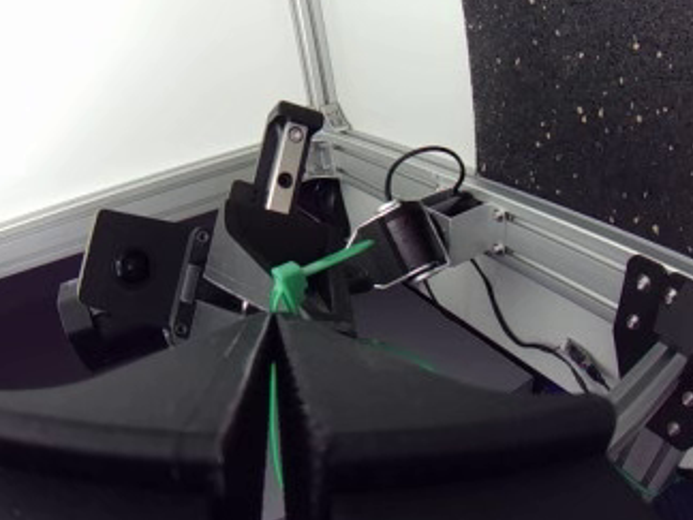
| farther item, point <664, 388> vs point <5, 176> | Point <5, 176>. |
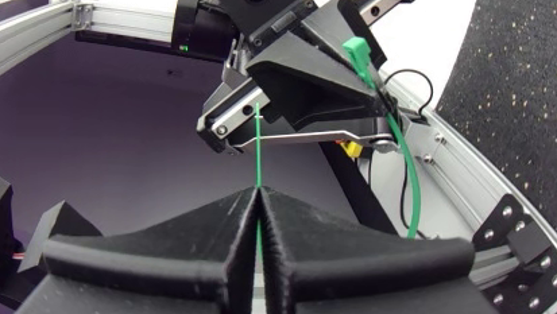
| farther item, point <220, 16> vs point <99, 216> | Point <99, 216>. |
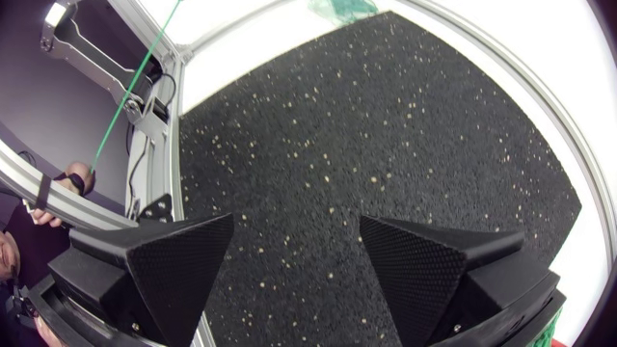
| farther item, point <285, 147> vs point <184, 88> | Point <184, 88>. |
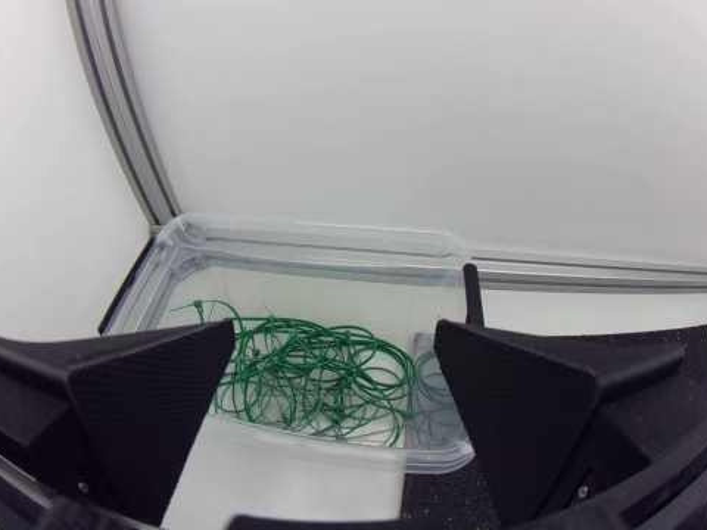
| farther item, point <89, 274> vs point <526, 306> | Point <526, 306>. |
